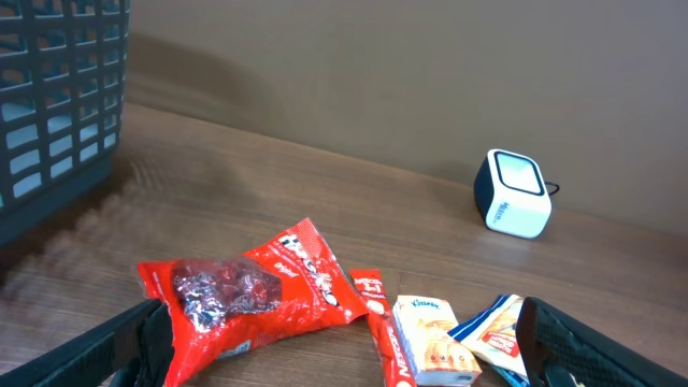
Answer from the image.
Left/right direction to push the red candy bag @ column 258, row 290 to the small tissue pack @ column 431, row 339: right.
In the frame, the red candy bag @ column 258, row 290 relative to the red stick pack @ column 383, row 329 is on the left.
